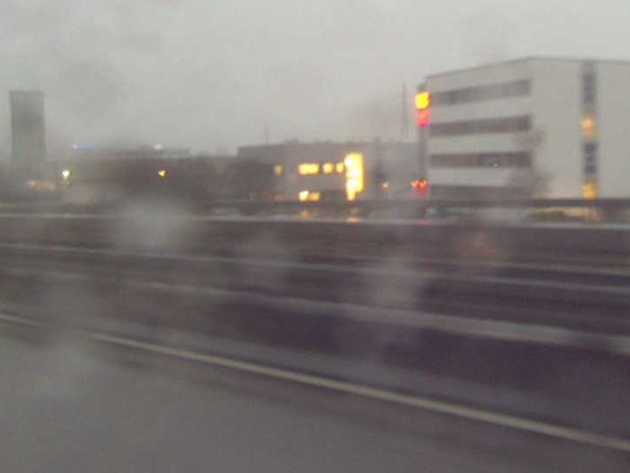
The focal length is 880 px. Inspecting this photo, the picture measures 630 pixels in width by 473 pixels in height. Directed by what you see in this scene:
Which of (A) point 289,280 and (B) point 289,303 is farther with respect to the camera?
(B) point 289,303

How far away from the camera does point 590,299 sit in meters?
6.01

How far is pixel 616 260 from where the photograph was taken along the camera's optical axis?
6186 mm

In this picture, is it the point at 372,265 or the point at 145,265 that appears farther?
the point at 145,265

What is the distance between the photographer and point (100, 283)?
1290cm

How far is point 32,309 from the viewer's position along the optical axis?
1185 cm

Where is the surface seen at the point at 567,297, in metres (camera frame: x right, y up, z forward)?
(1.81, -0.43, 6.13)

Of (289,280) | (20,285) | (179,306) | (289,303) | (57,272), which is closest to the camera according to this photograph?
(289,280)

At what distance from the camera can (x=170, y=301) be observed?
11184 mm

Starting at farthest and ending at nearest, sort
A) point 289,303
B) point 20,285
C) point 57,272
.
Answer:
point 20,285 > point 57,272 > point 289,303

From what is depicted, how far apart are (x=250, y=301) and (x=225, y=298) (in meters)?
0.41

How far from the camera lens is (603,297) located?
591 cm

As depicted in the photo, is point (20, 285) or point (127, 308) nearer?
point (127, 308)

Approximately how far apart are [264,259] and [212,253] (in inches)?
36.9

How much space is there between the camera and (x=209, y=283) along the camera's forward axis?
9.50 meters

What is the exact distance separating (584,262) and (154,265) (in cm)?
550

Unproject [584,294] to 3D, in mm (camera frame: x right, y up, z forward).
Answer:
(1908, -399, 6025)

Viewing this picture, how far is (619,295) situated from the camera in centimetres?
577

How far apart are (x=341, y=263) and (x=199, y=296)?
8.87 feet

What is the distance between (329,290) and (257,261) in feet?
7.46

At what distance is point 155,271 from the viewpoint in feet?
34.4

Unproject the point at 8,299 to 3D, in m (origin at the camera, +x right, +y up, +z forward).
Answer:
(-4.05, -0.79, 12.69)

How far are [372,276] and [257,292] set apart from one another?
1.60 meters
